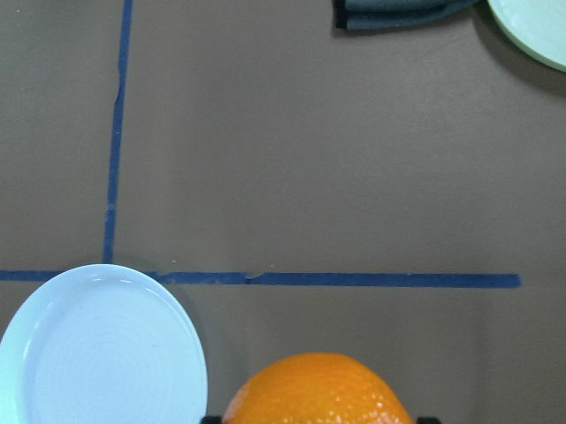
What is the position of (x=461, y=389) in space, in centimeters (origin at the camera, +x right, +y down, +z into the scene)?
(12.2, 12.3, 28.2)

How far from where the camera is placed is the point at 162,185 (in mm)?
357

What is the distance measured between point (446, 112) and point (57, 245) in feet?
1.151

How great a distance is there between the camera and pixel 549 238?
28.8cm

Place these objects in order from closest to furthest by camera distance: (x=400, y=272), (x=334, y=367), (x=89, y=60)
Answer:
(x=334, y=367), (x=400, y=272), (x=89, y=60)

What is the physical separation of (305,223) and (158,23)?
241 millimetres

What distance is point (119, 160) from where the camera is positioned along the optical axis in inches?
14.56

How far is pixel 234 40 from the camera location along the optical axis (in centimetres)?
36.9

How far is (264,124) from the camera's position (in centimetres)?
34.8

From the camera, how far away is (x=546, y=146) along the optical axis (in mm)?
299

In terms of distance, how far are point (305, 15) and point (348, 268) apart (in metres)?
0.224

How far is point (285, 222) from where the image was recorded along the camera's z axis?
328 millimetres

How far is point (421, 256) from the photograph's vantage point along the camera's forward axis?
303 millimetres

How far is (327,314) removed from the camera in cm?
30.9

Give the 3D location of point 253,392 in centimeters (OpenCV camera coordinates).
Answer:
(-1.2, 7.0, 15.7)

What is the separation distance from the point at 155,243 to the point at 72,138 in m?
0.137

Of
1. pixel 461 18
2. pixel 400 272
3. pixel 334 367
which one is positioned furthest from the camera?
pixel 461 18

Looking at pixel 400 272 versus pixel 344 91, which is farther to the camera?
pixel 344 91

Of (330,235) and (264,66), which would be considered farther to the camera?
(264,66)

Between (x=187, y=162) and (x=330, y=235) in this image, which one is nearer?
(x=330, y=235)

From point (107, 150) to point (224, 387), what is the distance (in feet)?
0.759

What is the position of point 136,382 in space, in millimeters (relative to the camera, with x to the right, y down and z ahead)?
(-117, 137, 325)

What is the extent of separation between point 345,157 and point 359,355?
152 millimetres
